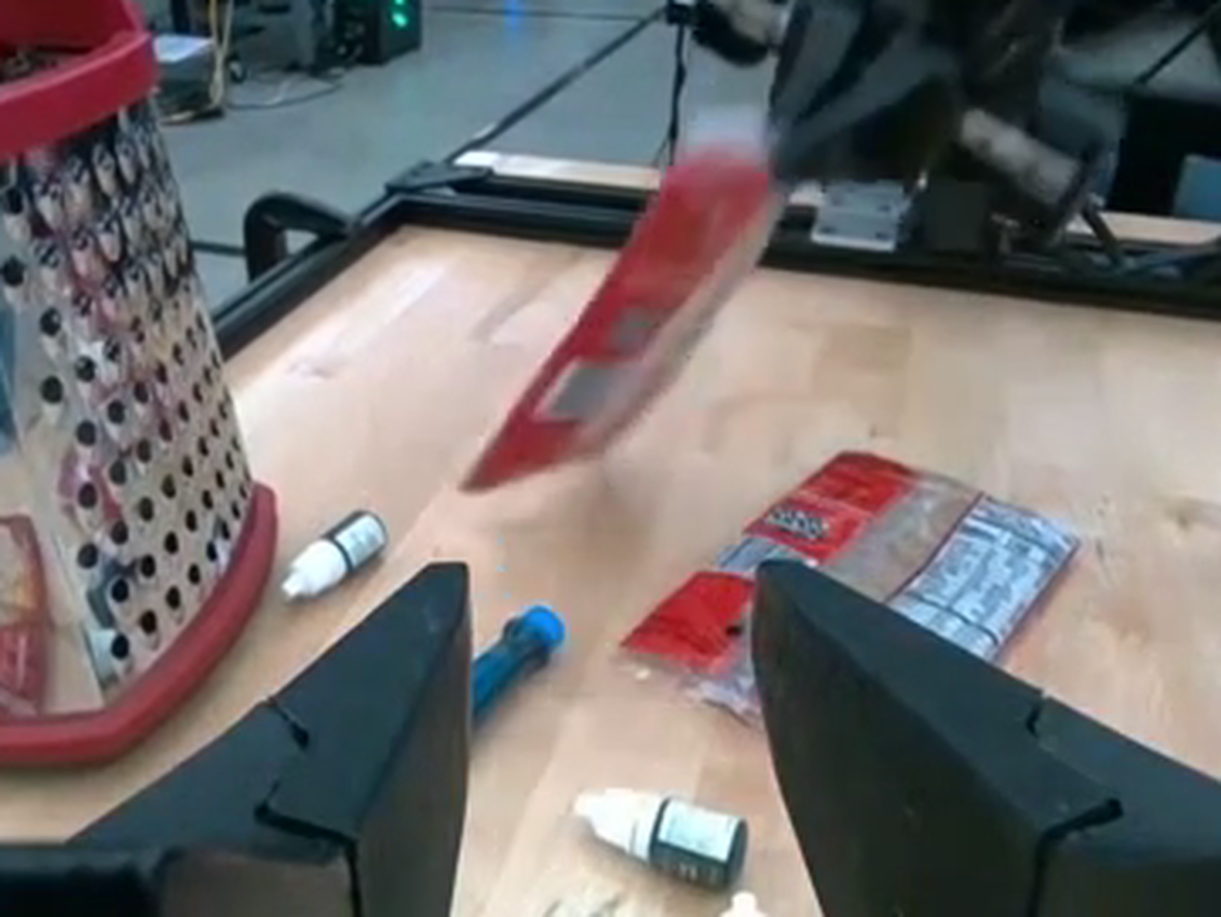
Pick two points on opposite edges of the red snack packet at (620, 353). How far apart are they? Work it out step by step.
True span ≈ 13.6 cm
Edges: (545, 469), (755, 149)
Span in pixels = √((755 − 545)² + (469 − 149)²) = 383 px
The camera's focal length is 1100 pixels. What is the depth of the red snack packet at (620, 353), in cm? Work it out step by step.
Distance = focal length × true span / span in pixels = 1100 × 13.6 / 383 = 39.1 cm
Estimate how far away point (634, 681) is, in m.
0.377
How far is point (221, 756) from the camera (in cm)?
6.7
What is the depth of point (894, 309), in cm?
63.7
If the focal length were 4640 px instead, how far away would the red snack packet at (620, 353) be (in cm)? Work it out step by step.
Distance = focal length × true span / span in pixels = 4640 × 13.6 / 383 = 164.8 cm
